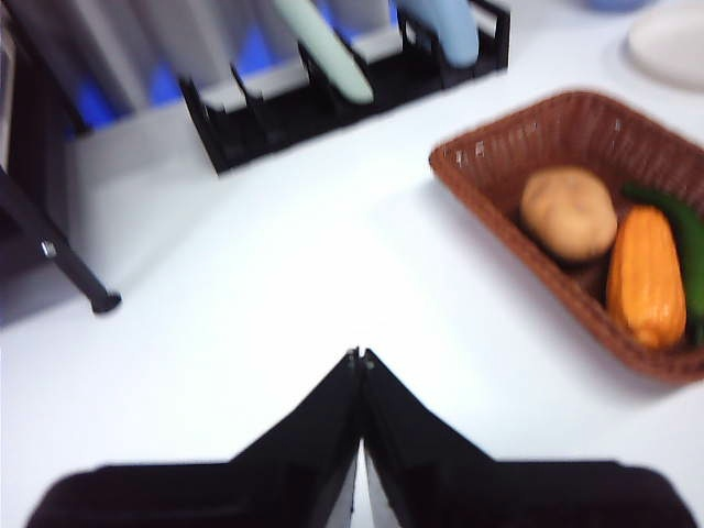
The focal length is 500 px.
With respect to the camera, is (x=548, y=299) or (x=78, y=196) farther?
(x=78, y=196)

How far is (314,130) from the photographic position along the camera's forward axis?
24.38 inches

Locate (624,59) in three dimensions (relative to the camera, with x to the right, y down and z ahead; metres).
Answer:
(0.340, -0.264, 0.646)

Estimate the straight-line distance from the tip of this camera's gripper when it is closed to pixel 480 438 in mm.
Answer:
256

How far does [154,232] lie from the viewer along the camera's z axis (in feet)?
1.828

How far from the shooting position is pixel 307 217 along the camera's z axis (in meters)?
0.536

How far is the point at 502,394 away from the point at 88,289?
1.232 feet

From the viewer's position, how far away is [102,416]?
1.355 feet

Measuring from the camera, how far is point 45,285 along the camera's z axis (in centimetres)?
52.5

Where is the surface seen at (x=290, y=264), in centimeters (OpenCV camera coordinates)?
(-6.9, 0.0, 49.4)

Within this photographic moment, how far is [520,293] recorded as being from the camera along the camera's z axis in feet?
1.409

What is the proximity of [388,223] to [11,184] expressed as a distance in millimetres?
322

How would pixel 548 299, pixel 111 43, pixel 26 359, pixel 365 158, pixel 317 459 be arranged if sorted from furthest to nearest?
pixel 111 43 > pixel 365 158 > pixel 26 359 > pixel 548 299 > pixel 317 459

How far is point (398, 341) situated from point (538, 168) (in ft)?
0.797

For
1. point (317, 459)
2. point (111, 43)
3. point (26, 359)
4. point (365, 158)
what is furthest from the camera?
point (111, 43)

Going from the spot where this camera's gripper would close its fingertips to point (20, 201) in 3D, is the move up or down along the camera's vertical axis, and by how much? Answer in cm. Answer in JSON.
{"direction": "up", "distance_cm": 7.6}

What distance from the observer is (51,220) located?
0.418 meters

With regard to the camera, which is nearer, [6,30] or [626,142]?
[626,142]

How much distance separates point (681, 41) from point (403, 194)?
445 millimetres

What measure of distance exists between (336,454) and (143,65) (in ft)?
2.520

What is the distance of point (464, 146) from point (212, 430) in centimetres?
33.6

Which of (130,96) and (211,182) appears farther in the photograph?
(130,96)

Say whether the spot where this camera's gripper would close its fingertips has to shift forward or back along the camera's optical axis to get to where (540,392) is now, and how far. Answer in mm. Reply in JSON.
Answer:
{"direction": "forward", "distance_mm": 236}

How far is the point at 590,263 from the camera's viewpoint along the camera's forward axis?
41.6cm

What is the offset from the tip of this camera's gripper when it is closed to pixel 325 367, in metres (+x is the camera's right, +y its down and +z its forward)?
(-0.029, 0.058, 0.279)

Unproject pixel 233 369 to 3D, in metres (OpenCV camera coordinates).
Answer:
(-0.107, 0.088, 0.424)

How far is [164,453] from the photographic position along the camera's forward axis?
38.4cm
